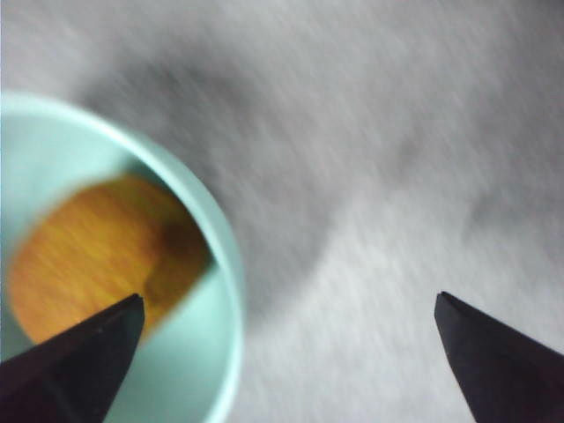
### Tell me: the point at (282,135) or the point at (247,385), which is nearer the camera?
the point at (282,135)

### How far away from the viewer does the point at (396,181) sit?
5.9 inches

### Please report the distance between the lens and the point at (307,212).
6.2 inches

